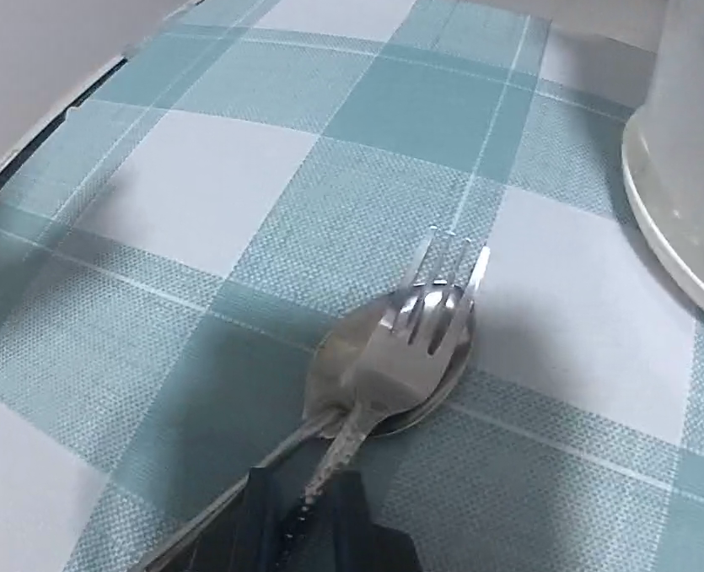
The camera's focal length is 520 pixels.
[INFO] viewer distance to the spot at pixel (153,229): 12 centimeters
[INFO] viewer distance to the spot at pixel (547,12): 86 centimeters
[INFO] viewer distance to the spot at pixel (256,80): 15 centimeters
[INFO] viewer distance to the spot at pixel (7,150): 62 centimeters
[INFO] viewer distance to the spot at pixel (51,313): 11 centimeters
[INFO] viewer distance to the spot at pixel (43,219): 12 centimeters
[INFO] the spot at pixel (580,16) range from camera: 86 centimeters
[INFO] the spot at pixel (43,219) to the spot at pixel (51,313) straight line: 3 centimeters
